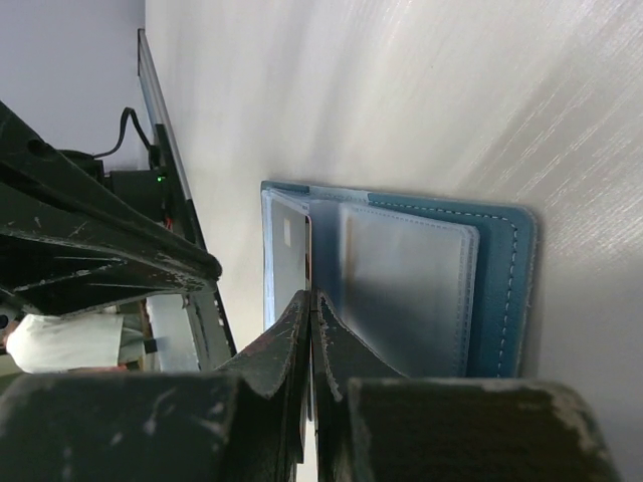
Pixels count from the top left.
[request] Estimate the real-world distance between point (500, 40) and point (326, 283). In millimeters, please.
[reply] 96 mm
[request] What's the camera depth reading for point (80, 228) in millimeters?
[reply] 141 mm
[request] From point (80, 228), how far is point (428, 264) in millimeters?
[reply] 122 mm
